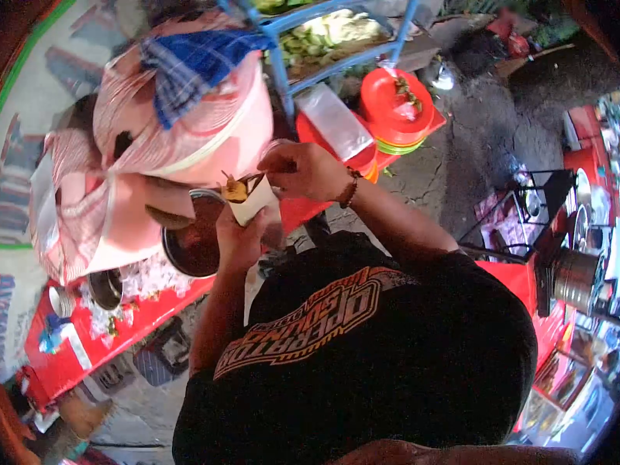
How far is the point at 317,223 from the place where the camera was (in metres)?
1.425

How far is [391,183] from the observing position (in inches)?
54.48

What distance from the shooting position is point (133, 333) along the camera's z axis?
2.371 feet

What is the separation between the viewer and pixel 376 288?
24.9 centimetres

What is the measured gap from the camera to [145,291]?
25.09 inches

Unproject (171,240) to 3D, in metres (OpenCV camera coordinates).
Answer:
(-0.398, 0.025, 0.602)

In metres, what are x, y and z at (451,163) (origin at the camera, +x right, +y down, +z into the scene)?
(1.019, -0.484, 1.428)

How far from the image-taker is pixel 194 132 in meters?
0.282

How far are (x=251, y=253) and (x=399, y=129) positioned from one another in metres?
0.558

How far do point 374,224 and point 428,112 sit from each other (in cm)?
54.6

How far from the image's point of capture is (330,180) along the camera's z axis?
33.3cm

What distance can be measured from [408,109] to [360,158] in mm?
200

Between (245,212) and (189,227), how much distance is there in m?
0.371

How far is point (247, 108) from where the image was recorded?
0.351 m

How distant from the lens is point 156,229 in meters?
0.537

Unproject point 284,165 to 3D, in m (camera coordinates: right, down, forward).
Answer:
(-0.037, -0.099, 0.342)
